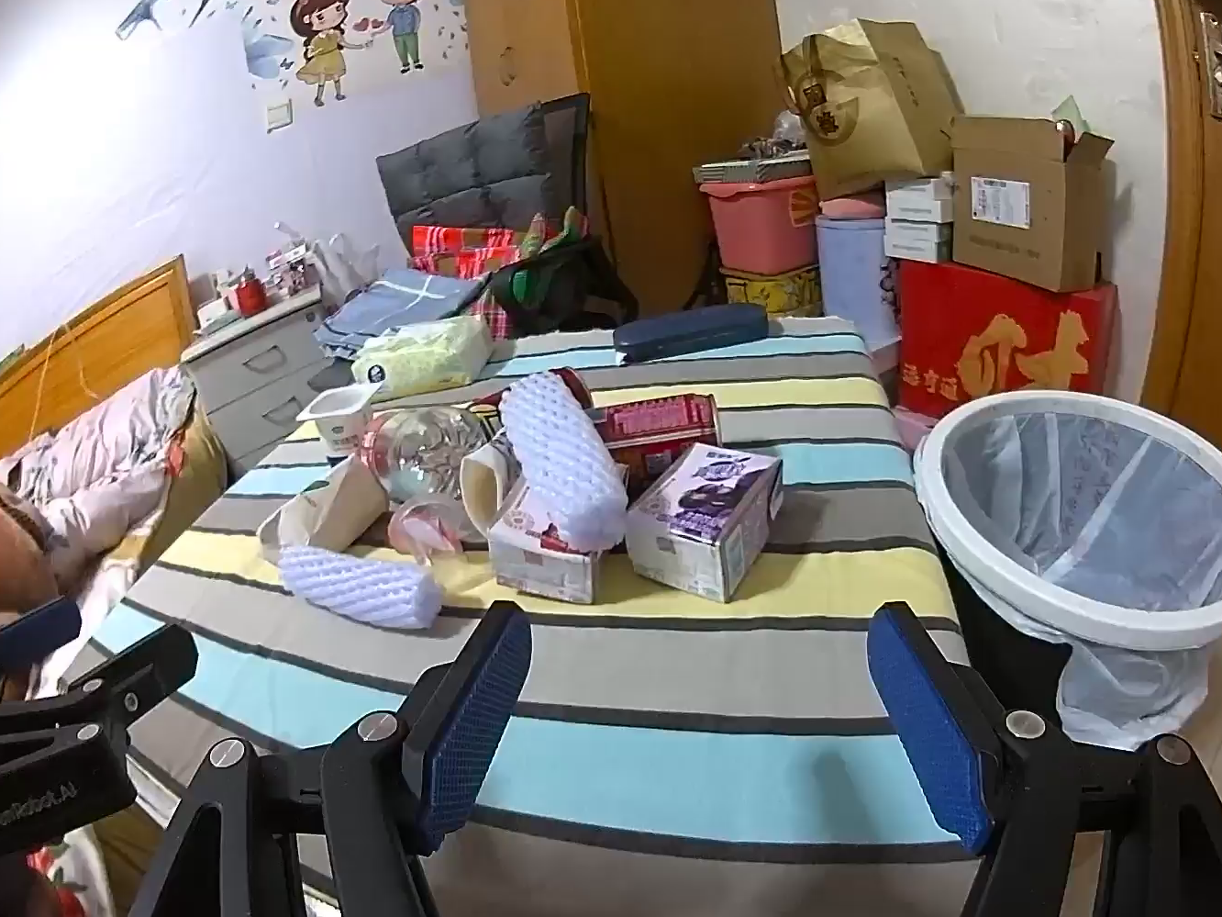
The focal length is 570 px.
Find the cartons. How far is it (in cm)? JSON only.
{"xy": [708, 520], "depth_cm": 23.8}
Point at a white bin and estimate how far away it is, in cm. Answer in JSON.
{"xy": [1096, 516], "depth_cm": 36.8}
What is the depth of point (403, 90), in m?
1.31
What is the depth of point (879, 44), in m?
0.72
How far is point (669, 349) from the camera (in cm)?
51.2
